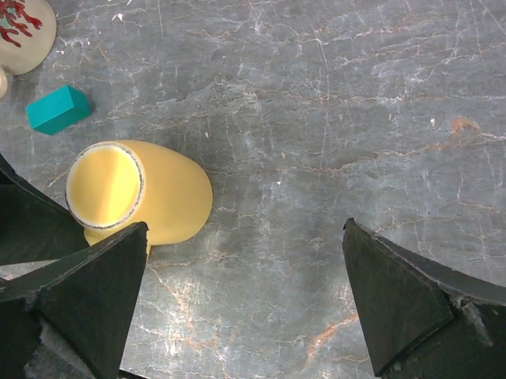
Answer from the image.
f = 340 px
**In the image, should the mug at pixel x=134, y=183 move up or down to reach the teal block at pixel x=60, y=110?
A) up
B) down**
A

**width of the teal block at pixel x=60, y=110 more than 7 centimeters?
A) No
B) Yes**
A

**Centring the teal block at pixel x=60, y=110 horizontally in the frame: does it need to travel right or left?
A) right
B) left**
A

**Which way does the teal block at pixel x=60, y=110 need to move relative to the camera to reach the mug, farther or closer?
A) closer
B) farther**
A

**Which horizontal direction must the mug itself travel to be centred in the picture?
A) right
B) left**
A

